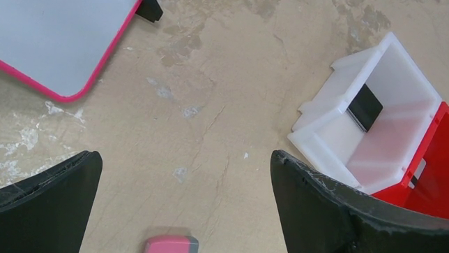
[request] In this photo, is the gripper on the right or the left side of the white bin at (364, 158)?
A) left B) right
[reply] A
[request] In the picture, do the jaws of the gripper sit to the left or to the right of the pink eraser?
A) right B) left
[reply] A
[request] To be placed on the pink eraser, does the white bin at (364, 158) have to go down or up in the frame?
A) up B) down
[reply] B
